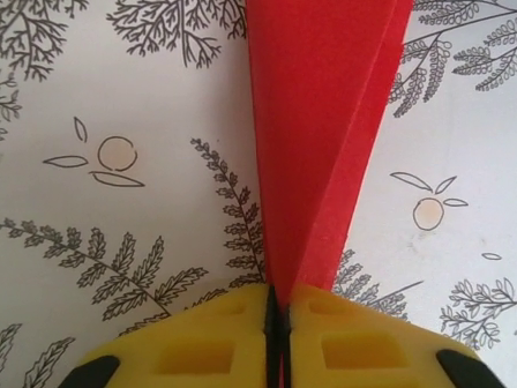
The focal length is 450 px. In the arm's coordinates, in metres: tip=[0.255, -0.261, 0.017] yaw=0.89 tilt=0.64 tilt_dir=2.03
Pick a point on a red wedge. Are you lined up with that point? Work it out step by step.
Red wedge: pixel (312, 92)
Going straight down, the gripper lands at: (273, 300)
Gap right in the picture ≈ 0.001 m
Gap up in the picture ≈ 0.041 m
Picture right, in the arm's axes = (cos(yaw), sin(yaw)) = (cos(0.89), sin(0.89)) = (0.629, 0.777)
Picture up, in the arm's axes = (-sin(yaw), cos(yaw)) = (-0.777, 0.629)
Move = gap right · picture right + gap up · picture up = 0.001 · (0.629, 0.777) + 0.041 · (-0.777, 0.629) = (-0.031, 0.027) m
Target = tip + move = (0.255, -0.261) + (-0.031, 0.027) = (0.224, -0.234) m
Distance to move = √((-0.031)² + 0.027²) = 0.041 m
Lined up (within 0.02 m)? 0.041 ≥ 0.02, so no
